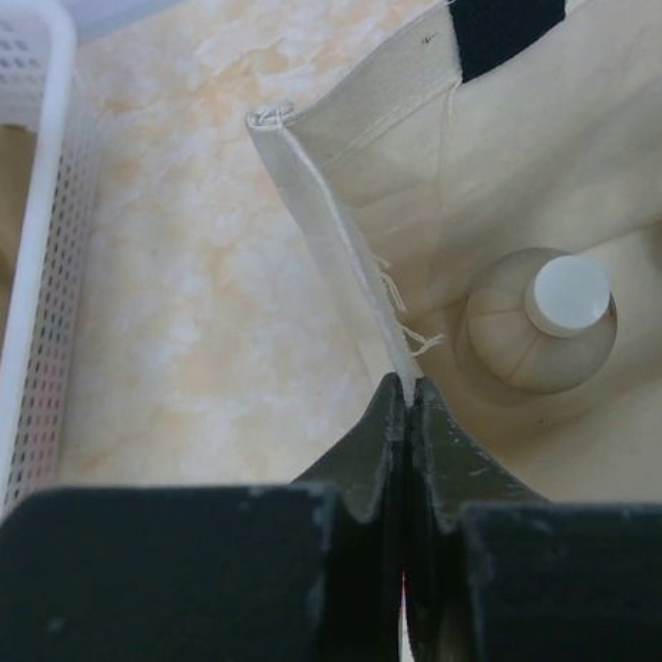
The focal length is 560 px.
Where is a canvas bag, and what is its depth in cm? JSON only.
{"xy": [505, 128], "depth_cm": 19.6}
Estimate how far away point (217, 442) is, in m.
0.377
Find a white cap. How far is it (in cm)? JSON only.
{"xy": [568, 297], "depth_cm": 22.0}
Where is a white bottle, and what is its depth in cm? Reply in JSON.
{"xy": [539, 314], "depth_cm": 22.5}
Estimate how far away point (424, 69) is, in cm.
15.5
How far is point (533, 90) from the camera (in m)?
0.188
